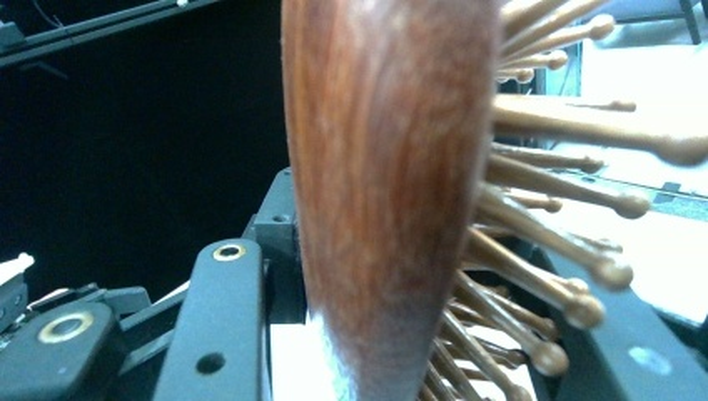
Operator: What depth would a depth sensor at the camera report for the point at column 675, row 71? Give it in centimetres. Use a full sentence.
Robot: Along the camera's viewing axis, the point at column 675, row 71 is 216 centimeters out.
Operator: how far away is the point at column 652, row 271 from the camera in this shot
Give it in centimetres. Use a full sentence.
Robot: Measured from the camera, the point at column 652, row 271 is 32 centimeters away.
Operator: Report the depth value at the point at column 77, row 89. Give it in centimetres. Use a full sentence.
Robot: The point at column 77, row 89 has a depth from the camera of 94 centimeters.
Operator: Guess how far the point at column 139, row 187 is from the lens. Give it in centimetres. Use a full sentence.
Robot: The point at column 139, row 187 is at a depth of 110 centimeters.
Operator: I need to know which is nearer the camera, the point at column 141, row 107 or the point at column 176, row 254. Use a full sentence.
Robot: Checking the point at column 141, row 107 against the point at column 176, row 254, the one with less depth is the point at column 141, row 107.
